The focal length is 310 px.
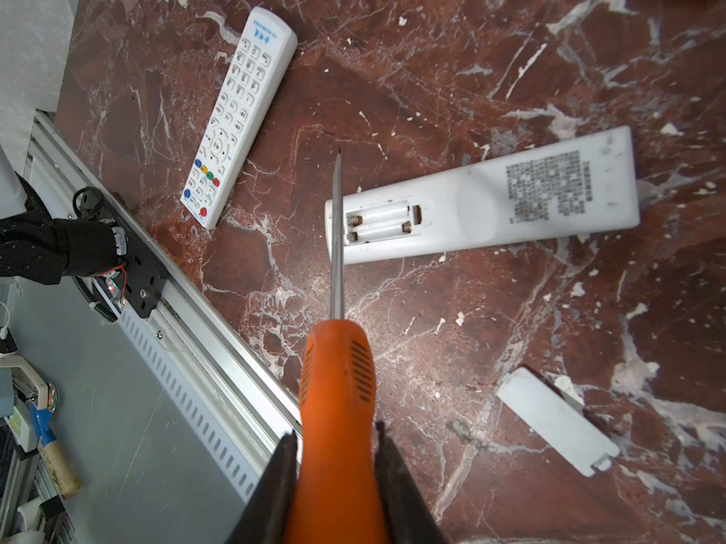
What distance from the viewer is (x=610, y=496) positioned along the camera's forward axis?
0.634 ft

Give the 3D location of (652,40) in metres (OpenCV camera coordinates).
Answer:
(0.150, -0.114, 0.178)

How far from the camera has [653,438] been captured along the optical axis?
185 mm

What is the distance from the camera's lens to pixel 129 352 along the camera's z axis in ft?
1.233

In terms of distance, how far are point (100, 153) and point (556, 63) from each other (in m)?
0.515

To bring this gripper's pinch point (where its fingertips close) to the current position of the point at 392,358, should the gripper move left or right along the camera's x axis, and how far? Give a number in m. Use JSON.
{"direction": "right", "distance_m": 0.032}

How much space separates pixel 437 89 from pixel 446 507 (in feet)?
0.917

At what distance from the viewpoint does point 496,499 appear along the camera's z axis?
8.52 inches

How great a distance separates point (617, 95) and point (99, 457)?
68.2 centimetres

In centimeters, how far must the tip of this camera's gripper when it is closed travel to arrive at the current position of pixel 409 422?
16.1

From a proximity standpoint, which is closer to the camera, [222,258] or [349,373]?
[349,373]

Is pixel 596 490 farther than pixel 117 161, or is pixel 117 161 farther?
pixel 117 161

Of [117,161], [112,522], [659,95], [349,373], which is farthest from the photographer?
[112,522]

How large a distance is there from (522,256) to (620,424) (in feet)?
0.337

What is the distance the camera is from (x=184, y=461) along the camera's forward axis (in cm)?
34.0

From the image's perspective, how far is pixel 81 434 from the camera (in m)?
0.440

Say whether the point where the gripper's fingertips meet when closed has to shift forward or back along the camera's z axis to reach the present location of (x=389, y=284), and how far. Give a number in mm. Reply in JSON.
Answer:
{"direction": "forward", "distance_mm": 145}

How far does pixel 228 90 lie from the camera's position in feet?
0.872

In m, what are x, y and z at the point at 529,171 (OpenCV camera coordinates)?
(0.093, -0.053, 0.185)

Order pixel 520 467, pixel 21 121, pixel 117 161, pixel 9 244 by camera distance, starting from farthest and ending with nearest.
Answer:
pixel 21 121
pixel 117 161
pixel 9 244
pixel 520 467

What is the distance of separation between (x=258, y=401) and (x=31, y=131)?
0.600m

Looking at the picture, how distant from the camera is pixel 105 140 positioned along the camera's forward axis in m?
0.383

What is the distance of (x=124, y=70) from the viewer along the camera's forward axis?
0.359 metres

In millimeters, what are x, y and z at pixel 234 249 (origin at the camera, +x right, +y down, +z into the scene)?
(-132, -21, 300)

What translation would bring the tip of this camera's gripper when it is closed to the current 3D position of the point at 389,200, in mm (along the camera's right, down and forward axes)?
(27, -97, 122)

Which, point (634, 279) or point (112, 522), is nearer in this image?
point (634, 279)

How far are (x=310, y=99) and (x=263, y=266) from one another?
0.475ft
